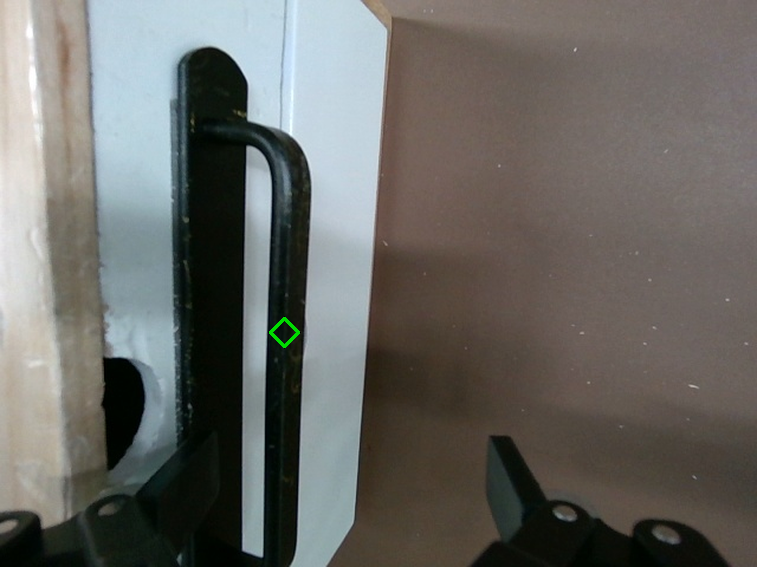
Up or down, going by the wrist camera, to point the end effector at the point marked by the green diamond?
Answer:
up
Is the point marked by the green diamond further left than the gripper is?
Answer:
yep
